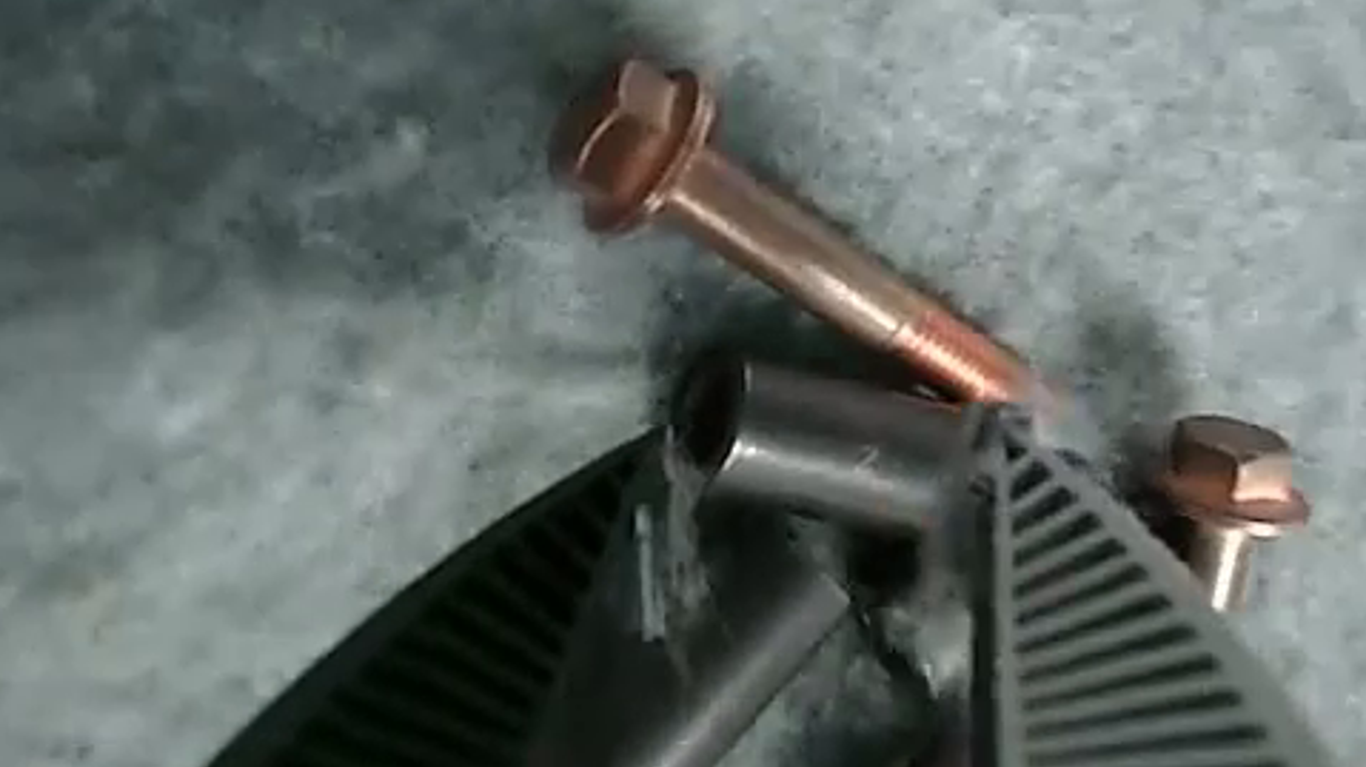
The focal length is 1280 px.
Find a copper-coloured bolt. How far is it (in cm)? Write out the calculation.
Pixel: (1227, 480)
Edges: (1191, 520), (1290, 484)
Span in pixels = sqrt((1290 - 1191)^2 + (520 - 484)^2) = 105 px
Physical span: about 1.3 cm
Distance from the camera = focal length * physical span / span in pixels = 1280 * 1.3 / 105 = 15.8 cm
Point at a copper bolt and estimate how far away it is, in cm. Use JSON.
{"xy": [631, 143], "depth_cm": 13.2}
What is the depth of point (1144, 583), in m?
0.098
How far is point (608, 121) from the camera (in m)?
0.131
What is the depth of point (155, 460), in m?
0.129
